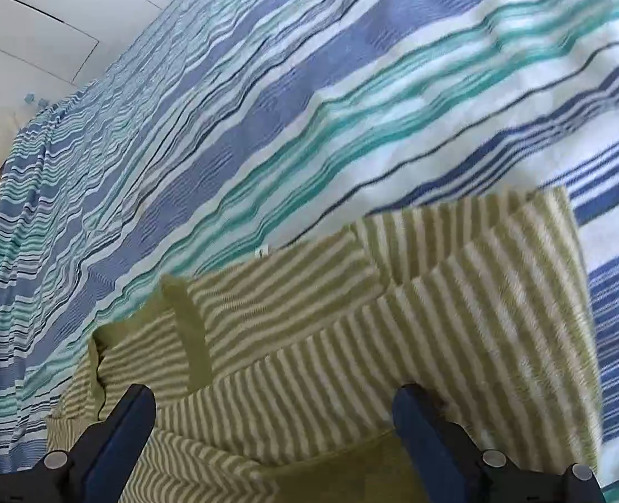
In this photo, of the surface at (221, 345) and the surface at (420, 430), the more distant one is the surface at (221, 345).
The z-distance from the camera to the surface at (244, 383) is twelve centimetres.
In this image, the depth of the surface at (99, 44) is roughly one hundred forty-four centimetres.
The straight-line distance between the surface at (221, 345) and the surface at (13, 67) is two hundred twenty-six centimetres.
Of the surface at (413, 347) and the surface at (13, 67), the one nearer the lens is the surface at (413, 347).
From the lens, the surface at (374, 427) is about ten centimetres away.
